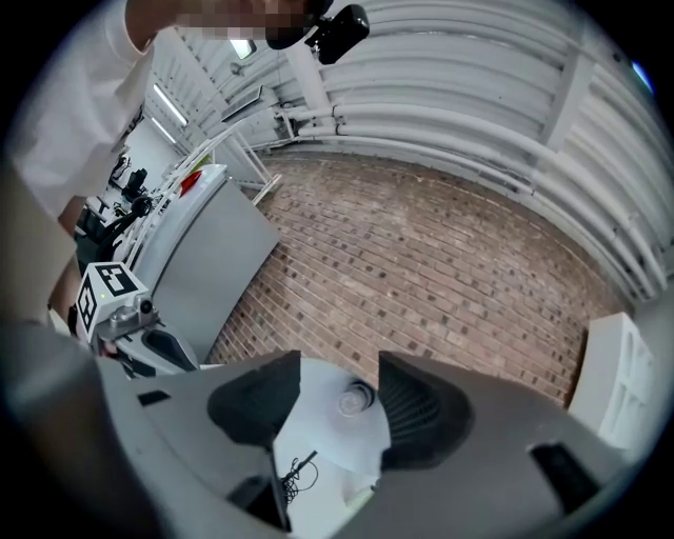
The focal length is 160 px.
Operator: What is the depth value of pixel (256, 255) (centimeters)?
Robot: 89.7 cm
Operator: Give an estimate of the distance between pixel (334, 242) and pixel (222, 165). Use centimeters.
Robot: 70.3 cm
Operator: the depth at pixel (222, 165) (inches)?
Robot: 20.7 in
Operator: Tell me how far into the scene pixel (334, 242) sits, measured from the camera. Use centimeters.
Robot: 95.5 cm
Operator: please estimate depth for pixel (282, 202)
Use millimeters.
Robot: 1252 mm
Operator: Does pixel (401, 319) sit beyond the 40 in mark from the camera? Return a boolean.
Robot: false
